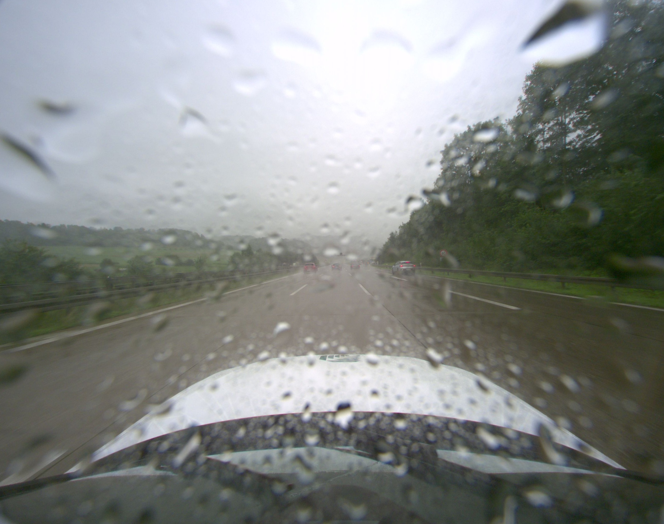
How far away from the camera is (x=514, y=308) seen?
7.79 m

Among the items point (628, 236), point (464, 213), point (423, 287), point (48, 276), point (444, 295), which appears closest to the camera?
point (628, 236)

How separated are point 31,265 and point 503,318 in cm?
4133

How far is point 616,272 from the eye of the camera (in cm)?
1275

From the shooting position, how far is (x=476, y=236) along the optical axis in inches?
1239

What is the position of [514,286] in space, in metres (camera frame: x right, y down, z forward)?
(9.85, 1.44, 13.73)

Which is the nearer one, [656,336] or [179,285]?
[656,336]

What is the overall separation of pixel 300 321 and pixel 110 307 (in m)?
6.51

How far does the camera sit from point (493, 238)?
2711 cm

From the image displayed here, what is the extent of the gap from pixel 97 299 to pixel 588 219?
67.2 ft

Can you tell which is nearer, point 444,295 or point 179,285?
point 179,285

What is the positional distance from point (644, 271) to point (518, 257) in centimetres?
891

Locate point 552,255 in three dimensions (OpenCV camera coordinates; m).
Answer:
(15.00, -0.37, 17.27)

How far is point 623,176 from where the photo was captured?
11.2 meters

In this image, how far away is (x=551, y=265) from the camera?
17.8 m

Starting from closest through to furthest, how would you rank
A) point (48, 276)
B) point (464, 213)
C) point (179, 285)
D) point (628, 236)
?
1. point (179, 285)
2. point (628, 236)
3. point (48, 276)
4. point (464, 213)

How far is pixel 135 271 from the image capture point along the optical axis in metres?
39.4

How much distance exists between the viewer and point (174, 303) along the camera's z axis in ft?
33.3

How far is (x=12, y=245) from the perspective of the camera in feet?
84.5

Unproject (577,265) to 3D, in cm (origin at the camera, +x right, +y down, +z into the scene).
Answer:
(1514, 32, 1559)

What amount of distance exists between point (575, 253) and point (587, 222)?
2.71m

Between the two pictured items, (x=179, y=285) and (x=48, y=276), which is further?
(x=48, y=276)

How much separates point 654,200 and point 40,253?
47.1 metres
